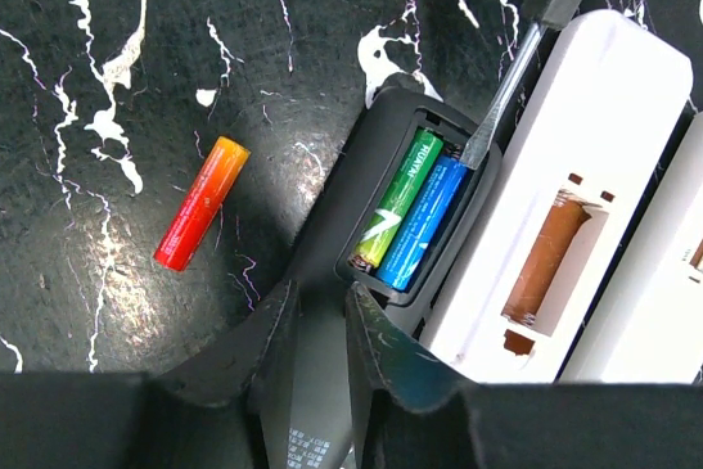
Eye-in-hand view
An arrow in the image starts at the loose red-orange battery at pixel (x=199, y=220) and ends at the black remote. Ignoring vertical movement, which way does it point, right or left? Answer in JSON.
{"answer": "right"}
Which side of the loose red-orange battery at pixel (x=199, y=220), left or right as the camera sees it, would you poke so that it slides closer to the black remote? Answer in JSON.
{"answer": "left"}
